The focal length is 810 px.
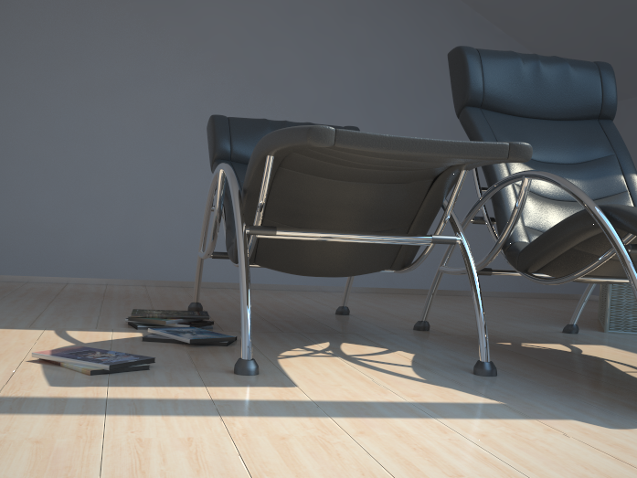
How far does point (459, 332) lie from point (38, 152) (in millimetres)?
3112

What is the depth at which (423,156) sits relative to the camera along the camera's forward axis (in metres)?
2.13

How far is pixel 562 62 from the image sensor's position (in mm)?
3564

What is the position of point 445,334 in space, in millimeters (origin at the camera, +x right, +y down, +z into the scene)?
(559, 422, 3540)

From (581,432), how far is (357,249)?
4.36ft

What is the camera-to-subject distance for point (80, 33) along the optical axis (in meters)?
5.36

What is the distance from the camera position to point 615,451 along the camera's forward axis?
65.1 inches

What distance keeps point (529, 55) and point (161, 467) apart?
108 inches

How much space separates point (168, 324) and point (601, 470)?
208 centimetres

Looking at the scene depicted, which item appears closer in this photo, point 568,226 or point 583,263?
point 568,226

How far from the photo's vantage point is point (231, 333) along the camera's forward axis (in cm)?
325

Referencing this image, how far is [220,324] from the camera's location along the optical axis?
3.51m

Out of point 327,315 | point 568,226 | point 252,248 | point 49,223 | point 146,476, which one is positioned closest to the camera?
point 146,476

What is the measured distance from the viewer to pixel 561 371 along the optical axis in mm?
2677

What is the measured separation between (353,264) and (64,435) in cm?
164

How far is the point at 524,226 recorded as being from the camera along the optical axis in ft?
9.97

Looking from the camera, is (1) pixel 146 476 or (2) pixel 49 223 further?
(2) pixel 49 223

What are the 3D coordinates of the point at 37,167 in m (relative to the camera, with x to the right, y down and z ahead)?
(-1.82, -0.46, 5.31)

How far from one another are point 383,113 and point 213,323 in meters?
2.91

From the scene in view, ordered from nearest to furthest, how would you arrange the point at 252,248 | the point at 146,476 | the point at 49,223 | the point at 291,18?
the point at 146,476 → the point at 252,248 → the point at 49,223 → the point at 291,18

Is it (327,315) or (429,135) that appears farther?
(429,135)

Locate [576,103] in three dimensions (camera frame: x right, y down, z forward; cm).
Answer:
(112, -58, 354)

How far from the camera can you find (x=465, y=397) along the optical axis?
216 cm
